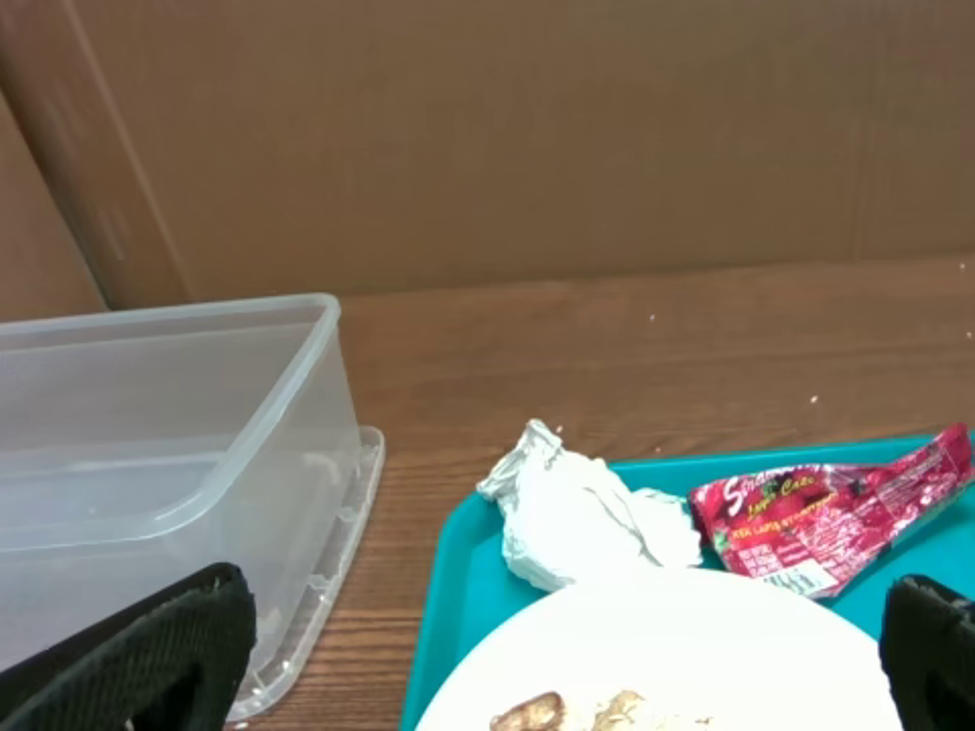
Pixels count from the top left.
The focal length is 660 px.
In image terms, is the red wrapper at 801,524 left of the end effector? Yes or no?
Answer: no
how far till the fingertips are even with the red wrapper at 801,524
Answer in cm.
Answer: 17.0 centimeters along the approach axis.
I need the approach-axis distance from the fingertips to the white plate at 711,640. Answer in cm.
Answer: About 11.2 centimeters along the axis.
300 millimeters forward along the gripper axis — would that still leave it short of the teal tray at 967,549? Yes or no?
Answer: no
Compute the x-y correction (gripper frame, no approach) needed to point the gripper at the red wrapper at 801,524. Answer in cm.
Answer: Shift 10.6 centimeters to the right and 12.6 centimeters down.
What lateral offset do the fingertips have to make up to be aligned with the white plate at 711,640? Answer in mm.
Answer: 55 millimeters to the right, more or less.
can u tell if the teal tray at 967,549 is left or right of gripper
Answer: I'm going with right.
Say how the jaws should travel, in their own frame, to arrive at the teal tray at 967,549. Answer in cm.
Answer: Measured from the fingertips in gripper coordinates, the teal tray at 967,549 lies 18.2 centimeters to the right, 13.4 centimeters down and 16.2 centimeters forward.
